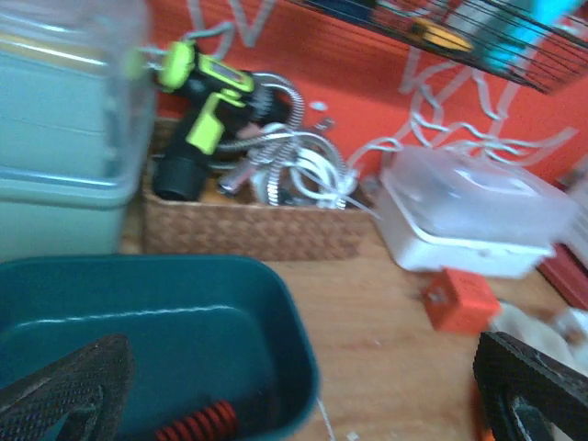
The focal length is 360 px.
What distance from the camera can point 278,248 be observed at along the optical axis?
414 mm

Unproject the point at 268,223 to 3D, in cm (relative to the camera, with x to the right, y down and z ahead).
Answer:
(-3.4, -0.1, 38.5)

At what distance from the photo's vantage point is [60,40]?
0.227 meters

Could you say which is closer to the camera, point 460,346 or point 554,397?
point 554,397

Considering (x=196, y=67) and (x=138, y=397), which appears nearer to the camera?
(x=138, y=397)

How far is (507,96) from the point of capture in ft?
1.873

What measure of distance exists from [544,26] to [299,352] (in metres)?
0.377

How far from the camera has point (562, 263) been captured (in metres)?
0.602

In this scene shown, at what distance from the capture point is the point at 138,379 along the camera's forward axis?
0.285 metres

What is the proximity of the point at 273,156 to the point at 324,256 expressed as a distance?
13.8cm

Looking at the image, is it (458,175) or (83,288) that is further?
(458,175)

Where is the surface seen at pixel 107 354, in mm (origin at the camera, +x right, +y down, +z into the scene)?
(-46, 31, 85)

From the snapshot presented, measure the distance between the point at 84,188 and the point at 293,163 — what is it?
0.235 m

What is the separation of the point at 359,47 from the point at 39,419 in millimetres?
520

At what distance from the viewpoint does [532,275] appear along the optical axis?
2.034ft

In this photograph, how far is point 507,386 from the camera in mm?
80

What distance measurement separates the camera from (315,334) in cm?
37.9
